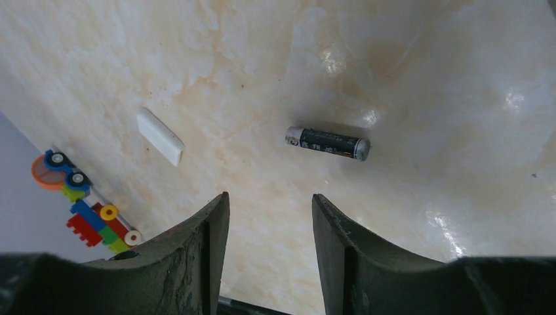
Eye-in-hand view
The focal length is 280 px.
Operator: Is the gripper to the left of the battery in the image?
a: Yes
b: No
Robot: a
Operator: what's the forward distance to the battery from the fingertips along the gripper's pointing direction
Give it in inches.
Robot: 0.4 inches
